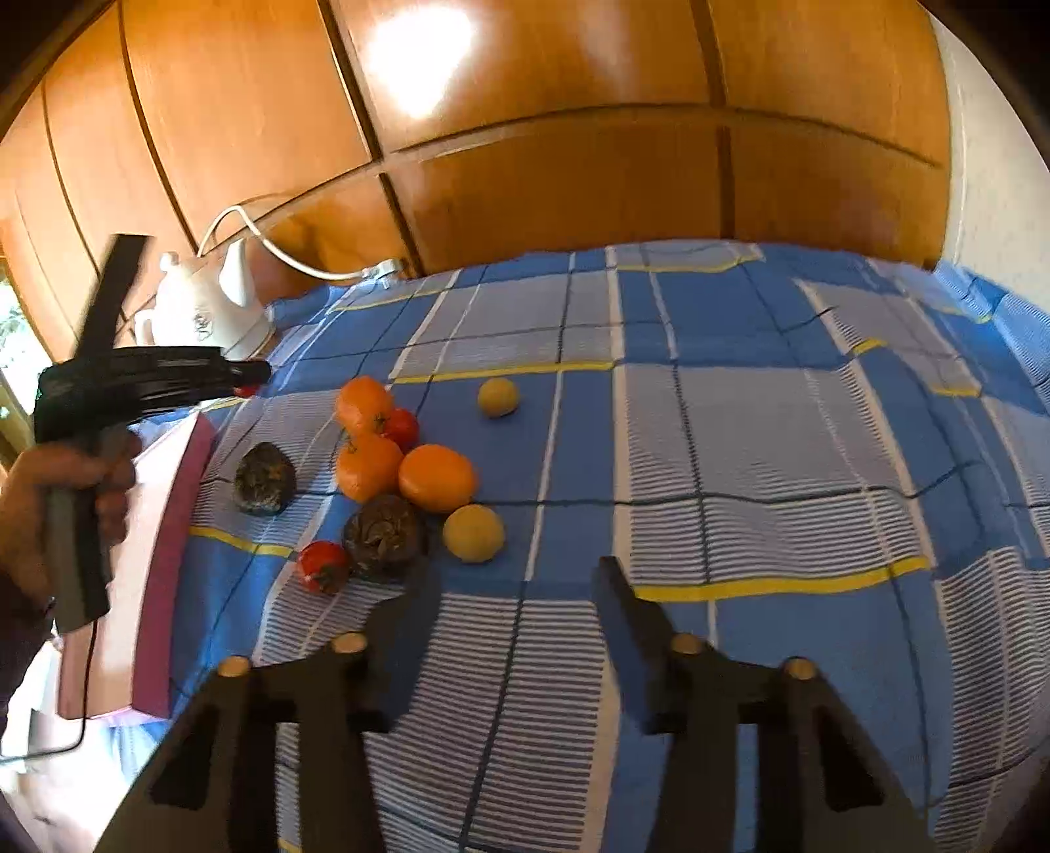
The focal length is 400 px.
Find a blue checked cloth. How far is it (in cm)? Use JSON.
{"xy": [807, 448], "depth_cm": 17.7}
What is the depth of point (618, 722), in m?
0.118
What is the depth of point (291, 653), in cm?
15.7
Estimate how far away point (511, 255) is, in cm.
44.7
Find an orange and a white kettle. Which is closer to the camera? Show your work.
Orange: pixel (435, 478), depth ≈ 18.8 cm
White kettle: pixel (202, 309), depth ≈ 33.0 cm
Comparison: 18.8 < 33.0
Closer to the camera: orange
